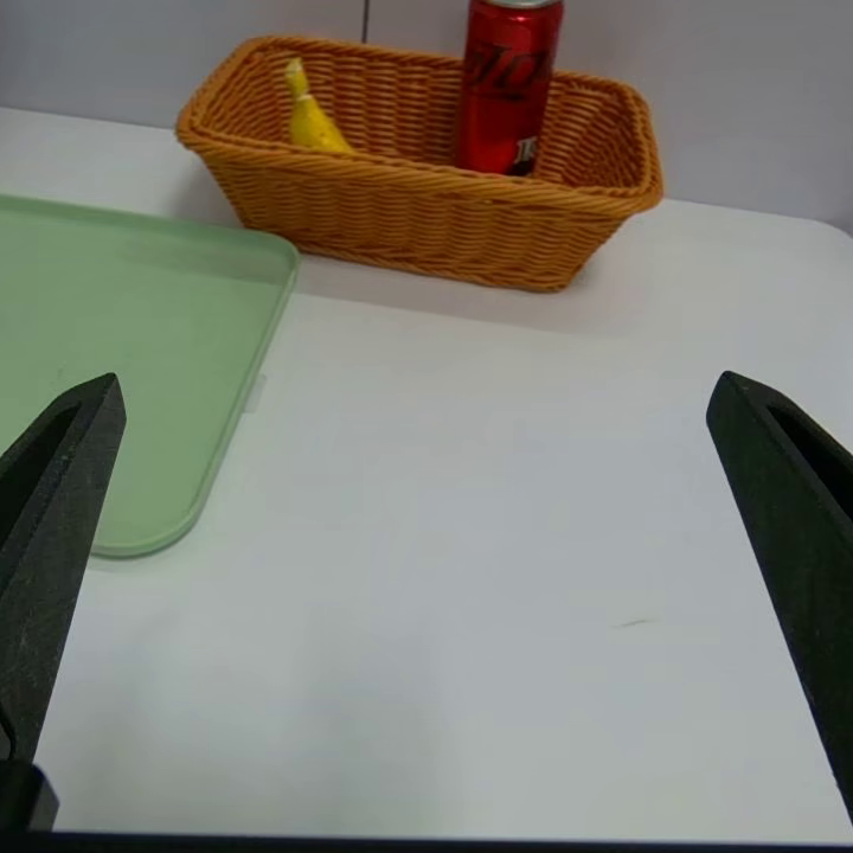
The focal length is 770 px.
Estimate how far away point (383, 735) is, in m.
0.292
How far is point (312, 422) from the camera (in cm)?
41.0
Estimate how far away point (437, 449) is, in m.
0.401
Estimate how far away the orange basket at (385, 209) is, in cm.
44.7
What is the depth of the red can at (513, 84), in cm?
47.8
